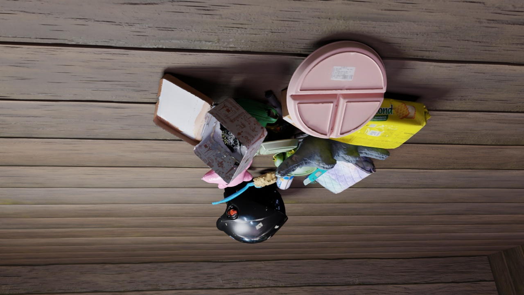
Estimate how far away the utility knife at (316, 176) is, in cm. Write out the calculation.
Opposite edges: (304, 184), (323, 169)
True size across the view ≈ 8.3 cm
Size in the image = √((323 − 304)² + (184 − 169)²) = 24 px
Focal length ≈ 380 px
Distance = focal length × true size ÷ size in the image = 380 × 8.3 ÷ 24 = 131.4 cm
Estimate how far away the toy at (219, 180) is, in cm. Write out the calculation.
Opposite edges: (202, 177), (250, 165)
True size across the view ≈ 16.7 cm
Size in the image = √((250 − 202)² + (177 − 165)²) = 49 px
Distance = focal length × true size ÷ size in the image = 380 × 16.7 ÷ 49 = 129.5 cm
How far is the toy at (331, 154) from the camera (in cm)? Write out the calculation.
Opposite edges: (276, 169), (389, 152)
True size across the view ≈ 31.7 cm
Size in the image = √((389 − 276)² + (169 − 152)²) = 114 px
Distance = focal length × true size ÷ size in the image = 380 × 31.7 ÷ 114 = 105.7 cm
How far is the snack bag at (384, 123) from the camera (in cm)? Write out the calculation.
Opposite edges: (332, 139), (430, 116)
True size across the view ≈ 26.1 cm
Size in the image = √((430 − 332)² + (139 − 116)²) = 101 px
Distance = focal length × true size ÷ size in the image = 380 × 26.1 ÷ 101 = 98.2 cm
